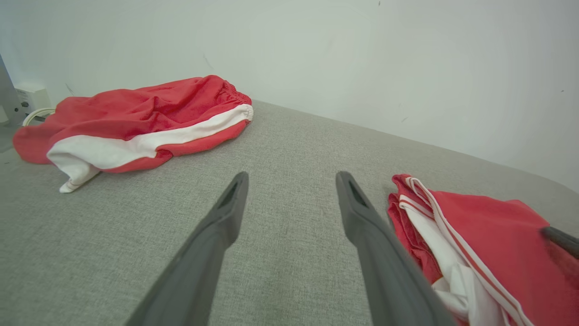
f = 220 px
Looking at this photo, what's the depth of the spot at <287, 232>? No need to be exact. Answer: 19 centimetres
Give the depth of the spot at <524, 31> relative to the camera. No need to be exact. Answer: 47 centimetres
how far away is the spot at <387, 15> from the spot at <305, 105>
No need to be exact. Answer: 28 centimetres
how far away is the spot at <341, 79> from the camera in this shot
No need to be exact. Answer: 56 centimetres
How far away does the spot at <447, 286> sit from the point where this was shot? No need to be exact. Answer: 17 centimetres
